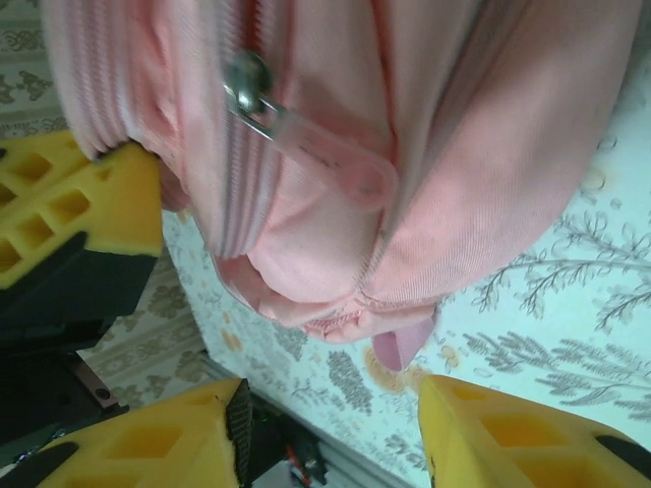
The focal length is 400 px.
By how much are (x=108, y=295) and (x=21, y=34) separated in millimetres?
748

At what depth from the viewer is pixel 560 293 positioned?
17.1 centimetres

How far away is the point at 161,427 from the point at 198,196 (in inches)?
2.60

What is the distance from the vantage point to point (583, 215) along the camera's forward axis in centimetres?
15.3

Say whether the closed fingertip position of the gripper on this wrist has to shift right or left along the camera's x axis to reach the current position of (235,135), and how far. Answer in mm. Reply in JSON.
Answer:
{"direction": "left", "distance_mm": 23}

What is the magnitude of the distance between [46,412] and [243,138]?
0.106m

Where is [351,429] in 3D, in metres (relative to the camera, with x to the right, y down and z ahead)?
(0.022, 0.178, 0.378)

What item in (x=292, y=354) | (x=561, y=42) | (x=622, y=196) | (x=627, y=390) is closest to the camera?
(x=561, y=42)

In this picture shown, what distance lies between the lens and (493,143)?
119mm

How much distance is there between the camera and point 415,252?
0.143m

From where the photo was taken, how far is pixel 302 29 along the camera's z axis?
81 mm

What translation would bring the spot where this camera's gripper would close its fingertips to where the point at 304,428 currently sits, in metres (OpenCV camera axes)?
(-0.030, 0.186, 0.381)

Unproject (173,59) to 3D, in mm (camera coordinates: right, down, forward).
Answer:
(-36, -43, 92)

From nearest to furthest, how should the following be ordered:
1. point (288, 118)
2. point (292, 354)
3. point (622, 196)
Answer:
point (288, 118) → point (622, 196) → point (292, 354)

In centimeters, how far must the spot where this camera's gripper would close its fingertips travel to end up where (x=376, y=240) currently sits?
4.3

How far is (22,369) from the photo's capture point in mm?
128

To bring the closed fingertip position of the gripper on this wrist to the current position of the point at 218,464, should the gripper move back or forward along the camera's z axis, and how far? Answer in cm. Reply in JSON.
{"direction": "back", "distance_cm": 2.4}

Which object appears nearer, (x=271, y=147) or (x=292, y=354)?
(x=271, y=147)

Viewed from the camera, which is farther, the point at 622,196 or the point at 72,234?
the point at 622,196

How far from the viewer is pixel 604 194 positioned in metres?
0.145

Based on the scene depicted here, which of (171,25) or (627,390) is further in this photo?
(627,390)

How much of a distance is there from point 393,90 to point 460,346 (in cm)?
17.3

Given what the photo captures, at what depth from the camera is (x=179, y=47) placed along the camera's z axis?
0.290ft

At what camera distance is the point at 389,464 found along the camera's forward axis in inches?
13.55

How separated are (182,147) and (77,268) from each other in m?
0.049

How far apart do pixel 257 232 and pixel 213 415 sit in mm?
60

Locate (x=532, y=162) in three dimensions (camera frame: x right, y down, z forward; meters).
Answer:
(0.062, -0.025, 0.120)
